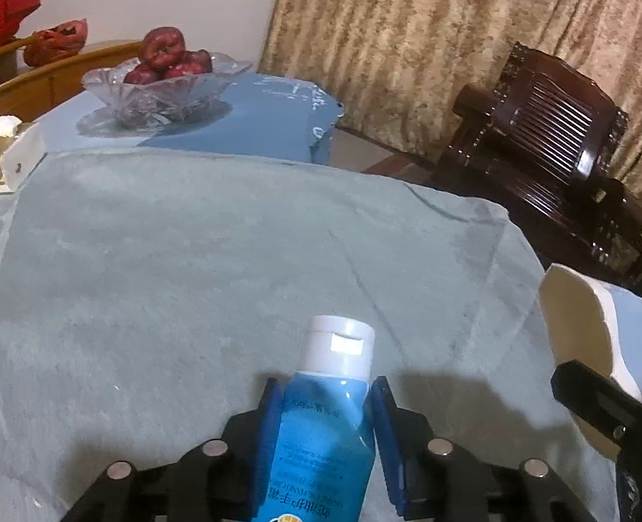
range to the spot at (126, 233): 23.3 centimetres
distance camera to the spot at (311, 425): 9.4 centimetres
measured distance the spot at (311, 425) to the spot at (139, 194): 26.9 centimetres
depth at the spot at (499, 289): 26.4 centimetres
